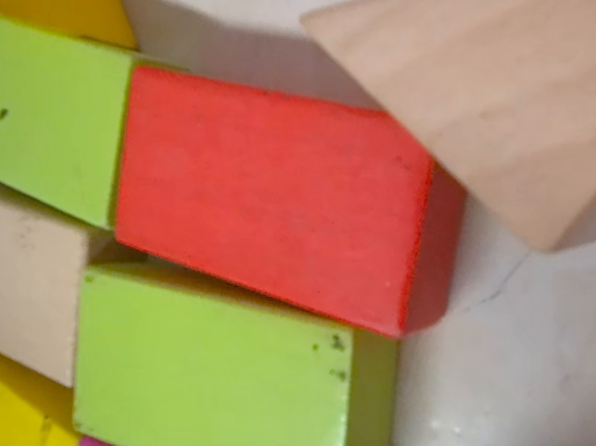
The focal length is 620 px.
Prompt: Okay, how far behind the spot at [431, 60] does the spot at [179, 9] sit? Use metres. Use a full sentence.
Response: Along the optical axis, the spot at [179, 9] is offset behind the spot at [431, 60] by 0.063 meters.

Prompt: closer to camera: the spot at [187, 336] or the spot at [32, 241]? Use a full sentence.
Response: The spot at [187, 336] and the spot at [32, 241] differ in depth, and the closer of them is the spot at [187, 336].

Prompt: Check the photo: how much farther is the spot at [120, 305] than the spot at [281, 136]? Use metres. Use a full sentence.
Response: Seen from the camera, the spot at [120, 305] lies further off than the spot at [281, 136] by about 0.024 meters.

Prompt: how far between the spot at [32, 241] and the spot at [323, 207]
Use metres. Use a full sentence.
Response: The vector from the spot at [32, 241] to the spot at [323, 207] has a length of 0.070 meters.

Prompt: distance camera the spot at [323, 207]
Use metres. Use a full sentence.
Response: The depth at the spot at [323, 207] is 0.095 meters.

